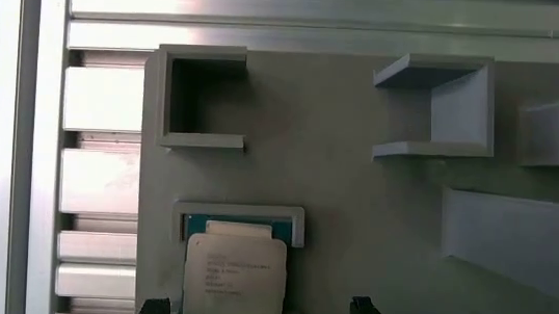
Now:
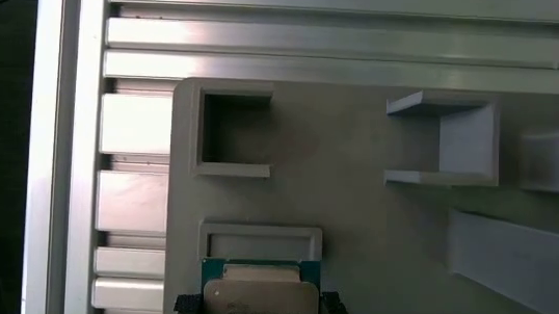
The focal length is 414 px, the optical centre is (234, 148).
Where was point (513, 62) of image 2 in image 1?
[510, 31]
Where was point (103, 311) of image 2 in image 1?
[68, 299]
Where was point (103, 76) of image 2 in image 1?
[67, 48]
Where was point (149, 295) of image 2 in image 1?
[118, 283]
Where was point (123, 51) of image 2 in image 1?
[89, 21]
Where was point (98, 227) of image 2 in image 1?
[62, 209]
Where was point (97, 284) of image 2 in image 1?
[61, 270]
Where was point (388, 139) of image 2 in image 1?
[375, 113]
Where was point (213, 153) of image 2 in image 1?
[188, 127]
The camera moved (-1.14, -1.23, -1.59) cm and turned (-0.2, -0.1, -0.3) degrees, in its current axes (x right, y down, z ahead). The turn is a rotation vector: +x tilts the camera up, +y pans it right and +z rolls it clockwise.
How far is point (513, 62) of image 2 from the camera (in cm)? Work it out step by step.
Same point in image 1: (510, 31)
Lens distortion: small
Corrected for the turn = (510, 31) rotated by (0.2, 0.1, 0.3) degrees = (512, 31)
Parallax in y = 31 - 62 = -31 px
Pixels from centre = 31 - 148 = -117 px
Depth = (focal length · move down - pixels from centre · move ahead) / parallax = (414 · (-1.23) - (-117) · (-1.59)) / (-31) = (-509.22 - 186.03) / (-31) = -695.25 / (-31) = 22.4 cm
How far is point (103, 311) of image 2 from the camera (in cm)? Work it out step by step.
Same point in image 1: (68, 299)
Lens distortion: small
Corrected for the turn = (68, 299) rotated by (0.2, 0.1, 0.3) degrees = (68, 296)
Parallax in x = 68 - 103 = -35 px
Pixels from centre = 68 - 234 = -166 px
Depth = (focal length · move right - pixels from centre · move ahead) / parallax = (414 · (-1.14) - (-166) · (-1.59)) / (-35) = (-471.96 - 263.94) / (-35) = -735.9 / (-35) = 21.0 cm
